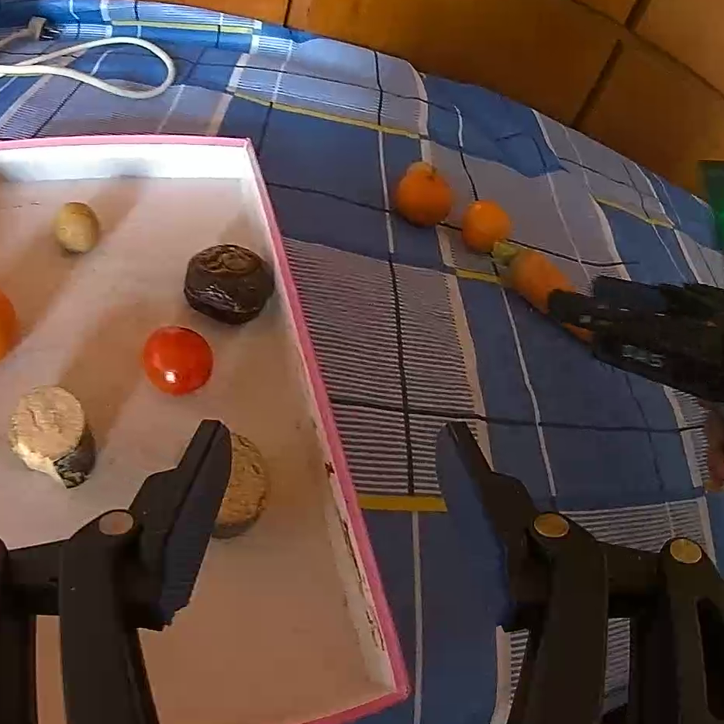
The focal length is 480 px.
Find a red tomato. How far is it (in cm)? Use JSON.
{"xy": [178, 361], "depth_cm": 18.4}
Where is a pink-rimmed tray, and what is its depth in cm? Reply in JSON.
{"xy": [286, 645], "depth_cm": 14.2}
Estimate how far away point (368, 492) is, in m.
0.192
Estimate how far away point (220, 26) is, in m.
0.440
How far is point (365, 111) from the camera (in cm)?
40.0
